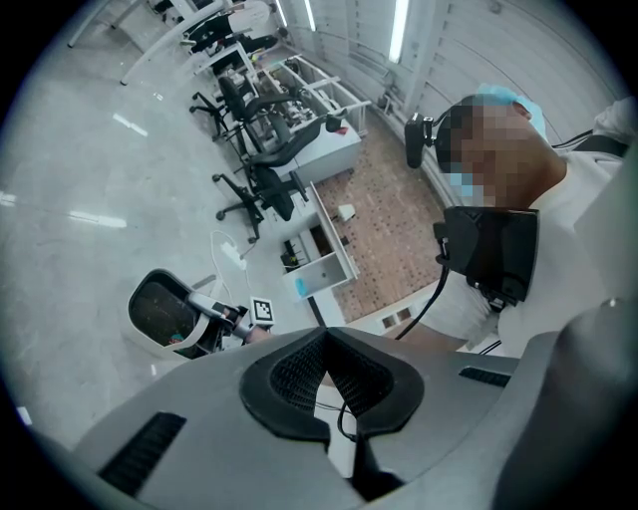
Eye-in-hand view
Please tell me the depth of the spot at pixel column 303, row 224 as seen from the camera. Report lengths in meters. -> around 1.8 metres
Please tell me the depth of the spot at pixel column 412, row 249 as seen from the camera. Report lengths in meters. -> around 1.9 metres
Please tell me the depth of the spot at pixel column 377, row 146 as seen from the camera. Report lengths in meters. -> around 2.1 metres
